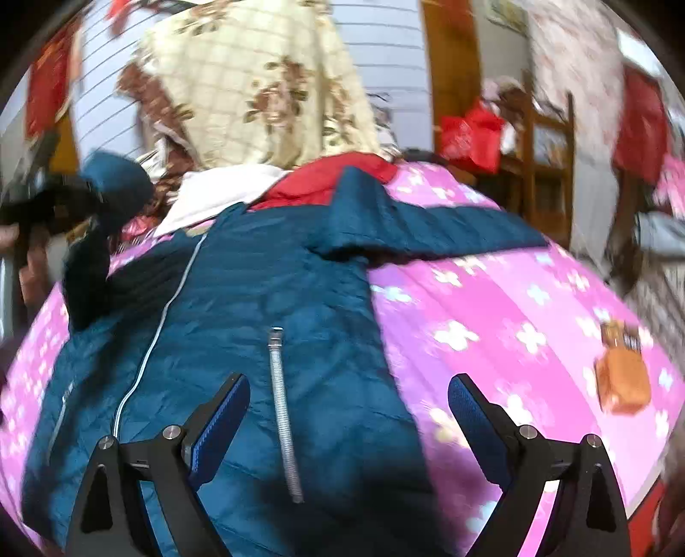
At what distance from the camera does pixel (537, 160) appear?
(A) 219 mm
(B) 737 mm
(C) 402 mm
B
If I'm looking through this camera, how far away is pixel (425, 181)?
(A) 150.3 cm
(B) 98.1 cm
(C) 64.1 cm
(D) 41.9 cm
C
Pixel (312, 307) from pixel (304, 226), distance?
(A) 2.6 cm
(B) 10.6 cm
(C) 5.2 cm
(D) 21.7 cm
D
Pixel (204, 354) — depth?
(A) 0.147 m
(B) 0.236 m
B
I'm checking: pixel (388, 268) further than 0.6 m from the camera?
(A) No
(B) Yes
A
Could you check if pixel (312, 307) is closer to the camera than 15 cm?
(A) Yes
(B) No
B
